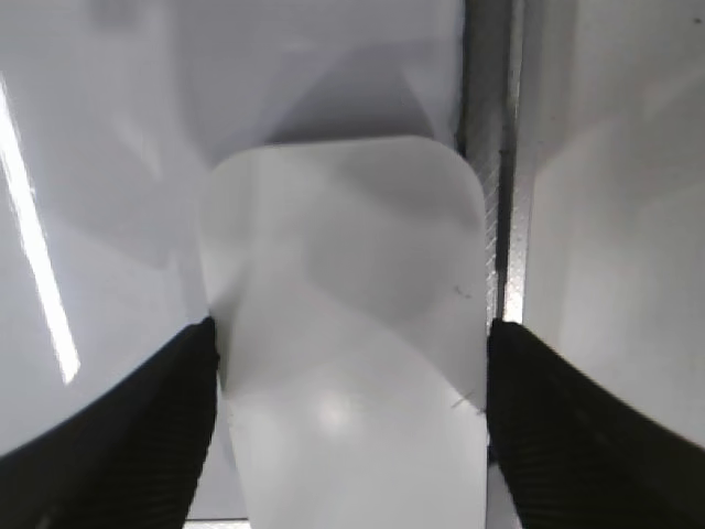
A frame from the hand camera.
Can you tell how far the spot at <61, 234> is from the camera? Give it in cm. 14.8
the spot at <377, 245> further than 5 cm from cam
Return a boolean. true
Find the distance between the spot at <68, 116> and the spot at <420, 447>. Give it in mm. 118
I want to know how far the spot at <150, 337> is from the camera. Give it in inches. 6.3
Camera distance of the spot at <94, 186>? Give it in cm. 14.2
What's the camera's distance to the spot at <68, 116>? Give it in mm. 135
